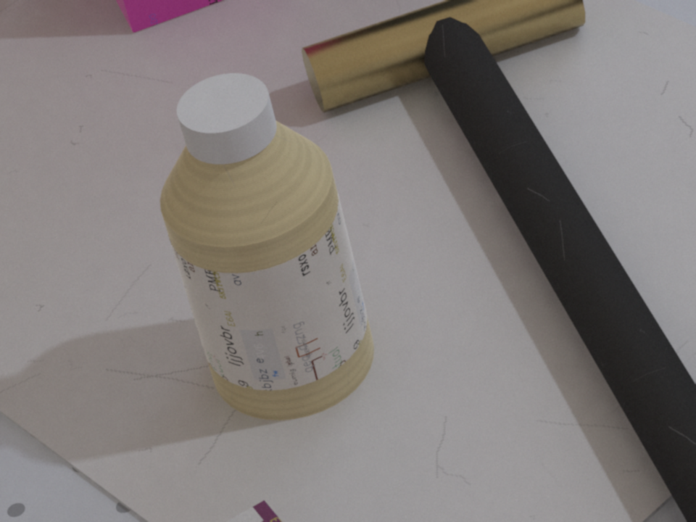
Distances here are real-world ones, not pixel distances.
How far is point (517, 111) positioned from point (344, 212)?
2.95 inches

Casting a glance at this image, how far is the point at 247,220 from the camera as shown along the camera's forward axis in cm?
74.2

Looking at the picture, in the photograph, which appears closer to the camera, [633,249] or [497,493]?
[497,493]

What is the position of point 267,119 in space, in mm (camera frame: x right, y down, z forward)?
(-25, -45, 738)

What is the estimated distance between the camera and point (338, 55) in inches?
35.52

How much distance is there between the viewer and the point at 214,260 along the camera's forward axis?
0.750 meters

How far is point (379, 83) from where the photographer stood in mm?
907

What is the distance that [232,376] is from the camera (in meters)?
0.790

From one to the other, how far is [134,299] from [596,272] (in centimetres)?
17.8

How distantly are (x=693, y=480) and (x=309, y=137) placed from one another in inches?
10.14

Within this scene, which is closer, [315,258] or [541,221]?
[315,258]

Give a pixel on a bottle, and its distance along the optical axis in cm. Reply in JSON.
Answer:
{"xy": [264, 255], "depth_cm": 74.6}

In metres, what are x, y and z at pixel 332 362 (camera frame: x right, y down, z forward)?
(-0.005, 0.035, 0.786)

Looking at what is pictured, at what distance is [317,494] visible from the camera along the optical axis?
76.9 centimetres

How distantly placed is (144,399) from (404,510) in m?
0.113

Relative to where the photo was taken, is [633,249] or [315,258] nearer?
[315,258]

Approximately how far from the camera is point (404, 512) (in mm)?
756

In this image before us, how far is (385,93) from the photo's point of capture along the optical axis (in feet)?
3.021
